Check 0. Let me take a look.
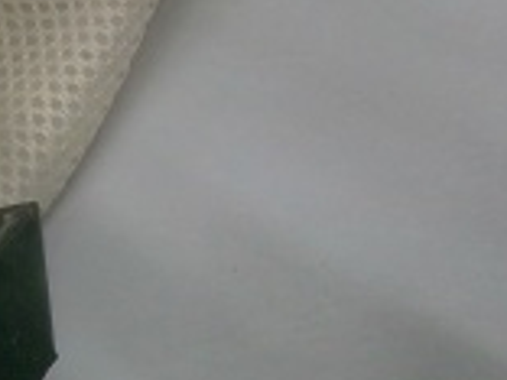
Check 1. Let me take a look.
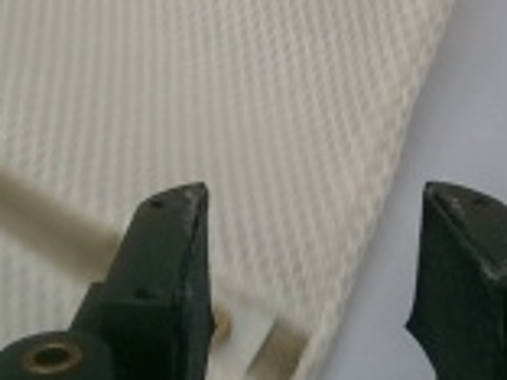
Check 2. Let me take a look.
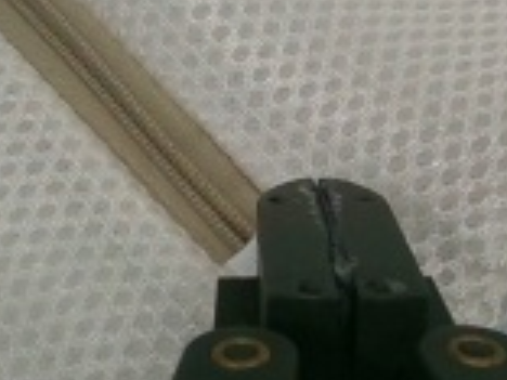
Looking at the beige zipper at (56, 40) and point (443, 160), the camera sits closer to point (443, 160).
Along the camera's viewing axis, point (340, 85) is 10.8 centimeters out.
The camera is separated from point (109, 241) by 9.8 centimeters.
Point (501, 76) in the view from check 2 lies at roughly 10.4 centimeters from the camera.
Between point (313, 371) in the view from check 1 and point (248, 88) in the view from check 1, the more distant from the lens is point (248, 88) in the view from check 1.
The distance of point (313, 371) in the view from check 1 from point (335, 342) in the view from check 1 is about 0.9 centimeters.
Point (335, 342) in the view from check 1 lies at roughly 16.9 centimeters from the camera.
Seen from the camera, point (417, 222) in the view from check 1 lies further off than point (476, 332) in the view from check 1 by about 10.6 centimeters.
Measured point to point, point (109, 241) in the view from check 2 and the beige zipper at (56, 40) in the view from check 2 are 4.2 centimeters apart.
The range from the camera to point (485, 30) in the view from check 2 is 11.1 centimeters.
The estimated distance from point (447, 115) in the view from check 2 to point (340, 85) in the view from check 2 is 1.7 centimeters.
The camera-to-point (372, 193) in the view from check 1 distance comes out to 18.7 centimeters.
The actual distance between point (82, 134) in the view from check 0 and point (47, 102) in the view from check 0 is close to 1.5 centimeters.
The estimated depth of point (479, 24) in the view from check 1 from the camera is 21.5 centimeters.
